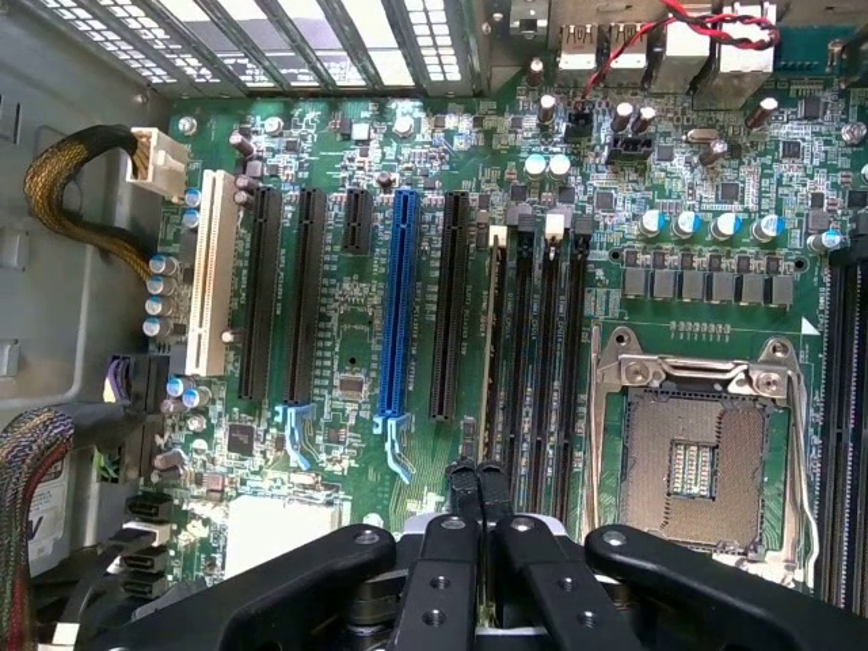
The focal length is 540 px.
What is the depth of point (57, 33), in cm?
19.0
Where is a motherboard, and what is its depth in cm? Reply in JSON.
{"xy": [537, 278], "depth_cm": 21.0}
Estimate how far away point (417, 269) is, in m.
0.220
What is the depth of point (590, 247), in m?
0.208
